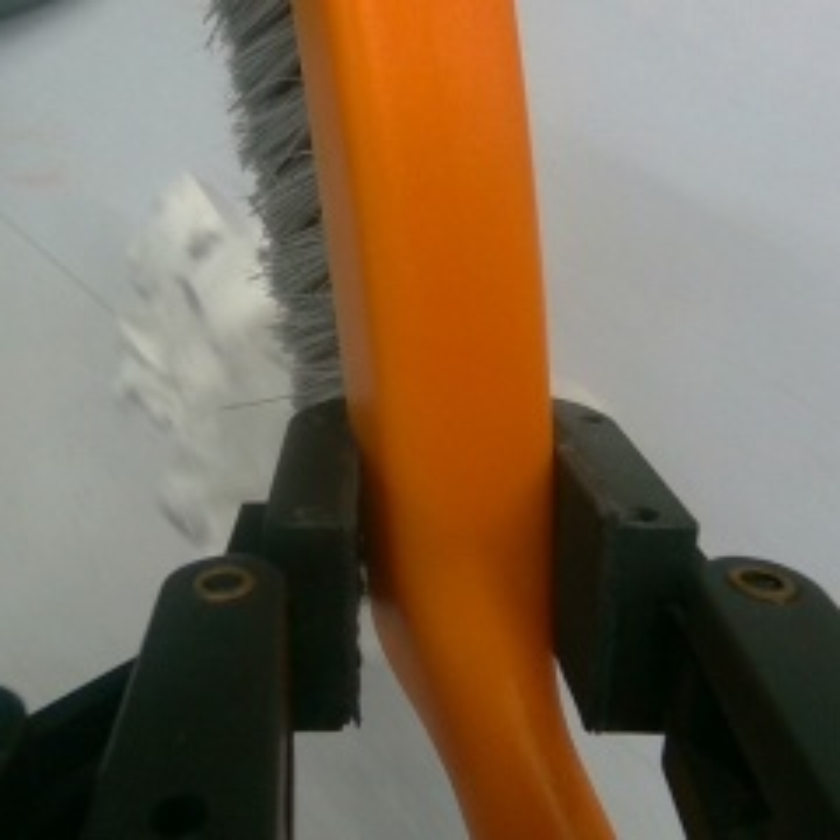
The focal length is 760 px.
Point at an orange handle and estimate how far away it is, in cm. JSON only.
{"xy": [411, 64], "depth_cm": 7.9}
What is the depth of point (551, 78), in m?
0.278
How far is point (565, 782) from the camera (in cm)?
9.2
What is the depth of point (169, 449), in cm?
23.0
